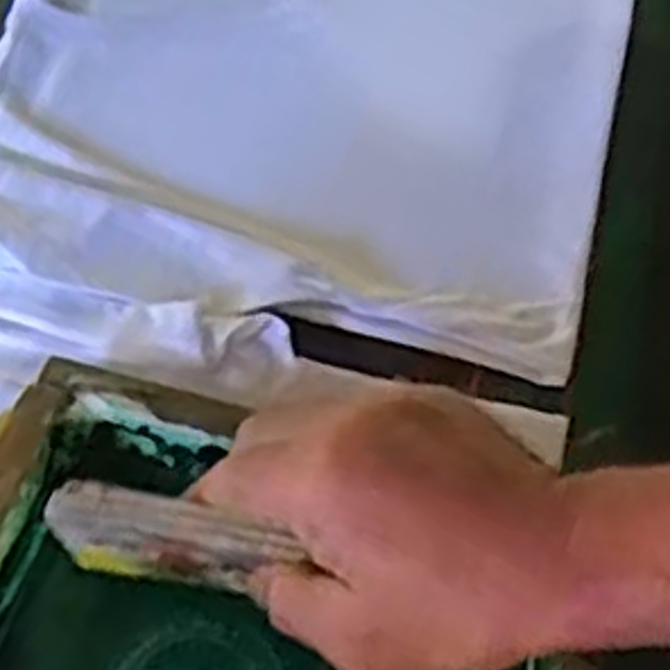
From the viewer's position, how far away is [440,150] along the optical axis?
75.9 cm

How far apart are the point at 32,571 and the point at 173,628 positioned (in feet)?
0.215

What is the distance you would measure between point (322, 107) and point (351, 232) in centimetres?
9.6

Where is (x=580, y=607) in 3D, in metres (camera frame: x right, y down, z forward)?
(0.077, 0.084, 0.420)

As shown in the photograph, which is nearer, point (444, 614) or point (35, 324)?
point (444, 614)

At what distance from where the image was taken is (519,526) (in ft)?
1.411

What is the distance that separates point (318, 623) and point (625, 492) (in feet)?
0.363

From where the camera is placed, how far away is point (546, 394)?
0.648 metres

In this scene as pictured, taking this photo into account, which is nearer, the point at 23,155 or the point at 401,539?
the point at 401,539

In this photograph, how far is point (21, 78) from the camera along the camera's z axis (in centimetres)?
76.7

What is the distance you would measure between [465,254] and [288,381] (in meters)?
0.149

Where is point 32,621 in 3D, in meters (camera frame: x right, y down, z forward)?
(-0.125, 0.117, 0.555)

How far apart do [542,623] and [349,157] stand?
383 mm

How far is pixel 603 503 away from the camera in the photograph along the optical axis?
0.440m

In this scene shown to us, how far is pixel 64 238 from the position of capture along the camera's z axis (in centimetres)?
66.6

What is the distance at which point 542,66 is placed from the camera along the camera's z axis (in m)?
0.821

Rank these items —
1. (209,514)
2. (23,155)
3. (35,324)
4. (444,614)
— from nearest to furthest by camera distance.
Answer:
(444,614), (209,514), (35,324), (23,155)

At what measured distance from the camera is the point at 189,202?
0.712 metres

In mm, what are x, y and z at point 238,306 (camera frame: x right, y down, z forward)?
(-48, -14, 655)

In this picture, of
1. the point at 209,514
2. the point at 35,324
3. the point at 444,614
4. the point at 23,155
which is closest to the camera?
the point at 444,614

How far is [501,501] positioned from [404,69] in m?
0.416

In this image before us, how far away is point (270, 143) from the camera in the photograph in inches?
29.46
